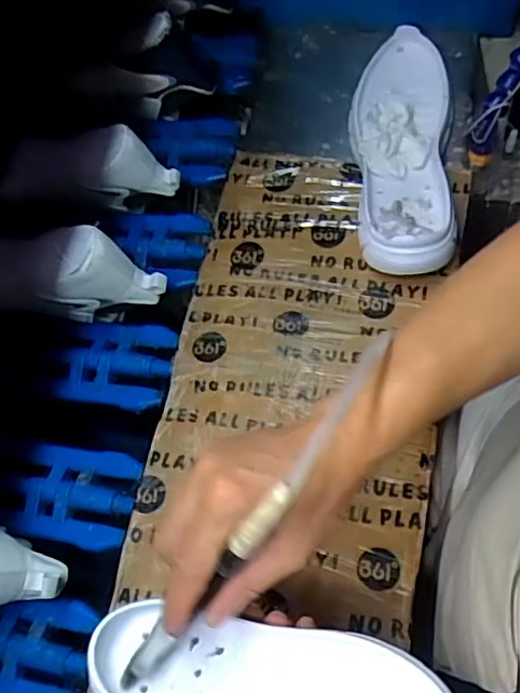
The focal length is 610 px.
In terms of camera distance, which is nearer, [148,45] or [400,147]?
[400,147]

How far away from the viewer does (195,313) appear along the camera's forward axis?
0.611m

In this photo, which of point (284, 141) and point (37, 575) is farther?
point (284, 141)

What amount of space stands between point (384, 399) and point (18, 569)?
34.6cm

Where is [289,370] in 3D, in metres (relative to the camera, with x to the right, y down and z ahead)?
(0.027, 0.023, 0.563)

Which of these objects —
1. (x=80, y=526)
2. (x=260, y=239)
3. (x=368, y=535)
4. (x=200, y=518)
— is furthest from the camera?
(x=260, y=239)

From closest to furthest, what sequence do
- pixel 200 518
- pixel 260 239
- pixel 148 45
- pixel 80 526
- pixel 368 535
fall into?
pixel 200 518 < pixel 368 535 < pixel 80 526 < pixel 260 239 < pixel 148 45

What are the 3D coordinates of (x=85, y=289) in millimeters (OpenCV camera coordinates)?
(-166, -53, 597)

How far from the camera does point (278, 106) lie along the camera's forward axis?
2.323 ft

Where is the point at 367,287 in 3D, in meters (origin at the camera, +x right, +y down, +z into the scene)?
(0.102, -0.055, 0.587)

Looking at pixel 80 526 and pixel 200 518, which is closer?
pixel 200 518

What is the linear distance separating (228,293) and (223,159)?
0.221 m

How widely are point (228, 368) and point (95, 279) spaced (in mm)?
151

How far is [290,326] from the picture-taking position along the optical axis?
0.582 m

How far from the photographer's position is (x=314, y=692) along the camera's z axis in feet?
1.098

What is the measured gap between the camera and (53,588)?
20.03 inches

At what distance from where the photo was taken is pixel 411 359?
0.346 meters

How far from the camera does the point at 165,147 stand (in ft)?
2.507

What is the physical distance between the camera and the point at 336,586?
1.548ft

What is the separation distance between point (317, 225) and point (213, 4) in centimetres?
36.6

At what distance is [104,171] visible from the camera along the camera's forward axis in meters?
0.662

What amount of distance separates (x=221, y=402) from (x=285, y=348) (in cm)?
7.8

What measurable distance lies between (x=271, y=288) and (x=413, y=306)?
137mm
